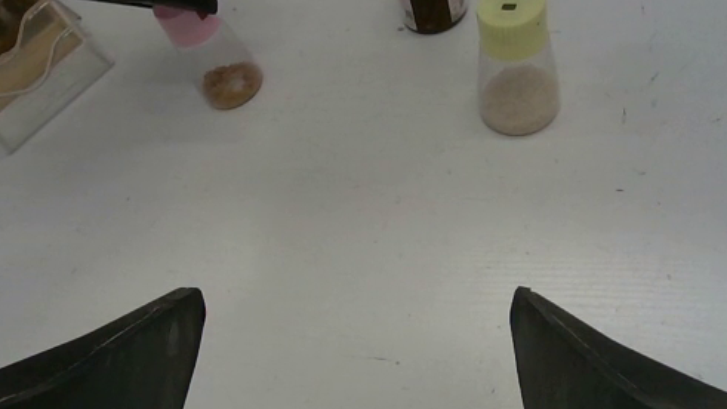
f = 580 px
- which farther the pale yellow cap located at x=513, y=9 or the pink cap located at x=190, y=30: pink cap
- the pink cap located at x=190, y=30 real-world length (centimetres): 4.4
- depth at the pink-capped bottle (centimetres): 54.0
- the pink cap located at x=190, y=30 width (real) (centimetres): 3.1
